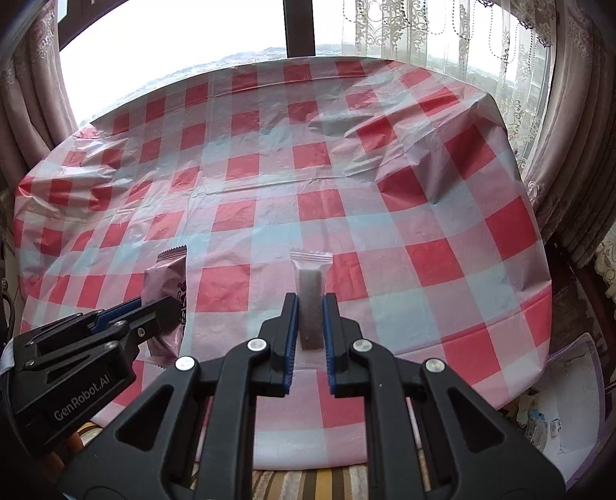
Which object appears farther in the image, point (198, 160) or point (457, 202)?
point (198, 160)

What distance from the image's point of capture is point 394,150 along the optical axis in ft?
1.015

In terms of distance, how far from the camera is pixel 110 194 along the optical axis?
0.358 metres

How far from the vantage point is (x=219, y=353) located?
17.9 centimetres

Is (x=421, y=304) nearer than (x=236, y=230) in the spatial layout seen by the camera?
Yes

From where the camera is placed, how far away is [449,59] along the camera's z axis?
44.2 cm

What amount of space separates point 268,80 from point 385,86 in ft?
0.775

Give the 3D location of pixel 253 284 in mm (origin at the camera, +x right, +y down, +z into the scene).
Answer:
(-58, 45, 228)

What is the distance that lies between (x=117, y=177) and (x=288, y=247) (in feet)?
1.453

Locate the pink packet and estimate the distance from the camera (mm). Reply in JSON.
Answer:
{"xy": [166, 277], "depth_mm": 132}

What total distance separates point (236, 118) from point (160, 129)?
18.9 cm

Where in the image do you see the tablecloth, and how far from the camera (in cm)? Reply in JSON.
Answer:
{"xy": [385, 192], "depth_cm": 31.1}

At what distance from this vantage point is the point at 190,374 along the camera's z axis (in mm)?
60

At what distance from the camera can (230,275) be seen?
235mm

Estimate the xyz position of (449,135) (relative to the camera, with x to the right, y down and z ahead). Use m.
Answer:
(0.172, -0.130, 0.241)

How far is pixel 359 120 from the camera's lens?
35.9 cm

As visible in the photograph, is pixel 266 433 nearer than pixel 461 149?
Yes

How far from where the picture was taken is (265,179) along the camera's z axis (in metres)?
0.344

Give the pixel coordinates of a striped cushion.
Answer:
(308, 484)

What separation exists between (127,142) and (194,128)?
19.6 cm
